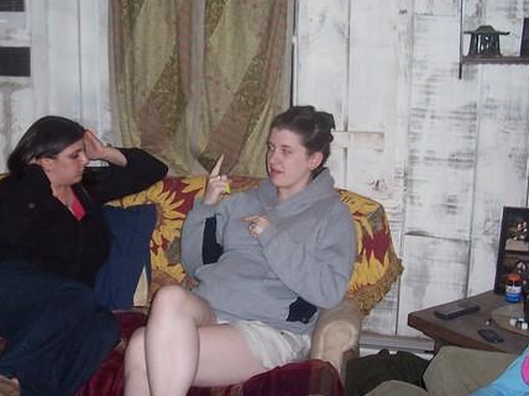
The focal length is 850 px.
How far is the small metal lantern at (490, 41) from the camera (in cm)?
334.0
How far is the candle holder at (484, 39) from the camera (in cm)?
334.0
